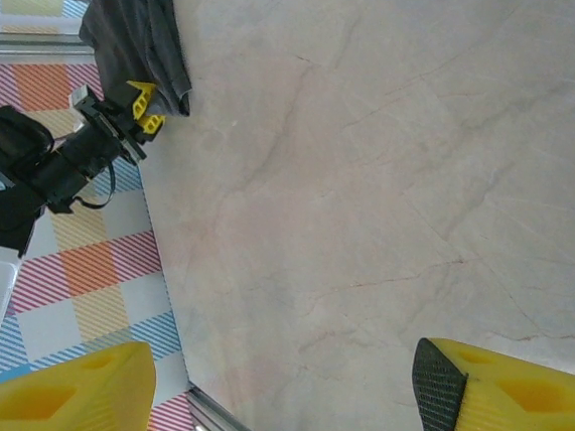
camera depth of the point at (129,31): 51 centimetres
the point at (300,81) camera distance: 33 centimetres
range to the point at (151,374): 9 centimetres
distance from camera to the point at (397,172): 27 centimetres
depth reading for the point at (122,425): 8 centimetres
viewer distance to the point at (443,241): 25 centimetres
